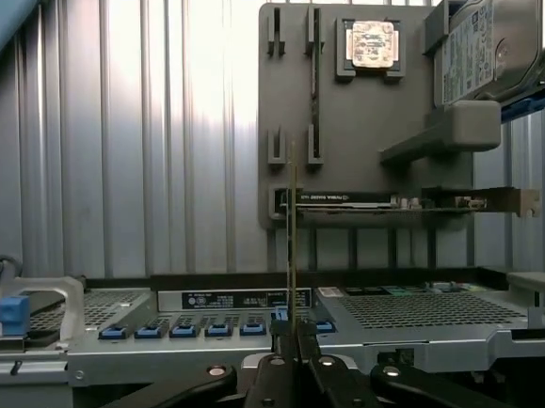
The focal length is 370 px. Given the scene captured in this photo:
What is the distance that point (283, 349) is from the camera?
4.70 inches

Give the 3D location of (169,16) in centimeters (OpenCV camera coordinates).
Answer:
(-10.0, -18.3, 36.4)

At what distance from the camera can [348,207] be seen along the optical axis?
0.930ft

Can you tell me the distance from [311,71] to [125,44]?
18.2cm

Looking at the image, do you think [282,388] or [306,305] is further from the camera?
[306,305]

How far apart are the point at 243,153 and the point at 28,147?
207mm

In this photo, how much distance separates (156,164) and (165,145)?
0.020 m

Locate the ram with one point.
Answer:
(292, 240)

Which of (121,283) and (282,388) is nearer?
(282,388)

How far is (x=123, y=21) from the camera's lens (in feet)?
1.188

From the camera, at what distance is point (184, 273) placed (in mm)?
354

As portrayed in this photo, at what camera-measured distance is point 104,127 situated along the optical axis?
0.358m

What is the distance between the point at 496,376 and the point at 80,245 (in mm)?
407

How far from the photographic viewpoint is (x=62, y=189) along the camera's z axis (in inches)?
13.96

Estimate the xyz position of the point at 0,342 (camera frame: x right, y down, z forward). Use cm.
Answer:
(-14.5, 7.4, 19.2)

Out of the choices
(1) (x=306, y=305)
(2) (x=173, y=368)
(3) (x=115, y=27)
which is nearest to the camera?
(2) (x=173, y=368)

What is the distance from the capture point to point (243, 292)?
1.121ft

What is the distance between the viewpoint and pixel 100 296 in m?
0.319
